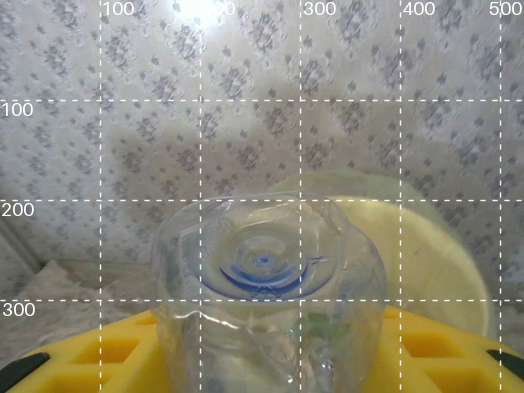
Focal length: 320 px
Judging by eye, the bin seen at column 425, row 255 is 378 millimetres from the camera.
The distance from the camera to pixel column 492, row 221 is 539 millimetres.
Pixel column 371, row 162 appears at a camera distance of 517 millimetres.
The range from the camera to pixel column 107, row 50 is 488 millimetres.
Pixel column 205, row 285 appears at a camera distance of 75 millimetres.
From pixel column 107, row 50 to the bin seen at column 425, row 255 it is 536 millimetres.
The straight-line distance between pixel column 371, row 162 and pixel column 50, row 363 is 513 millimetres.
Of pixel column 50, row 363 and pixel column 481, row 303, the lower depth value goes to pixel column 50, row 363.
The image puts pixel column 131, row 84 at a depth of 515 millimetres.
